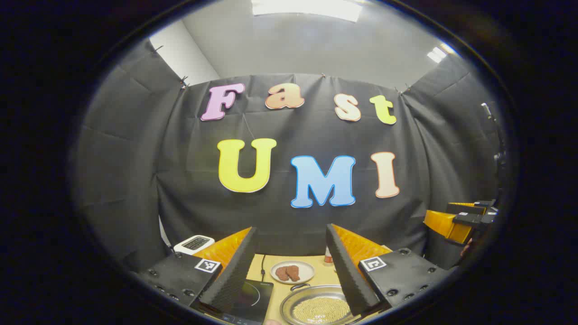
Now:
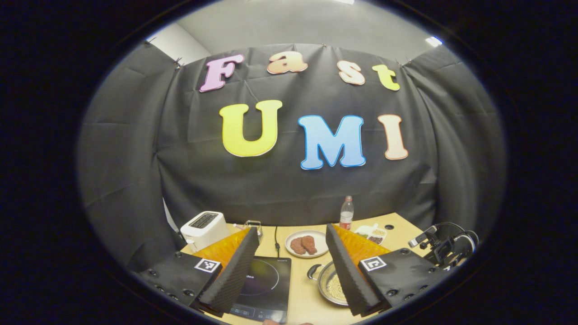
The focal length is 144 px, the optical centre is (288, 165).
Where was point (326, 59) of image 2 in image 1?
[324, 93]
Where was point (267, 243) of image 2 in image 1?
[253, 268]
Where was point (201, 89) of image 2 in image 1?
[202, 117]
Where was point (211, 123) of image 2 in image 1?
[209, 155]
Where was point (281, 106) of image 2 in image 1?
[275, 145]
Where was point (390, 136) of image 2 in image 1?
[382, 174]
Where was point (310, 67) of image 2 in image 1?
[307, 102]
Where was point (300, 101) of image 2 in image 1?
[295, 140]
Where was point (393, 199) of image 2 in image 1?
[382, 234]
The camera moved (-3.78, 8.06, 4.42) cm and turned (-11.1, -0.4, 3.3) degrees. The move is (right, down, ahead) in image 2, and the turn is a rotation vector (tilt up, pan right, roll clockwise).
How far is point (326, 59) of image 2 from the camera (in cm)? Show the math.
In image 1: (324, 93)
Lens distortion: too large to triangulate
Depth by eye ≈ 68.4 cm
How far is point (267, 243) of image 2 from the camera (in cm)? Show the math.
In image 1: (253, 268)
Lens distortion: too large to triangulate
Depth by eye ≈ 61.8 cm
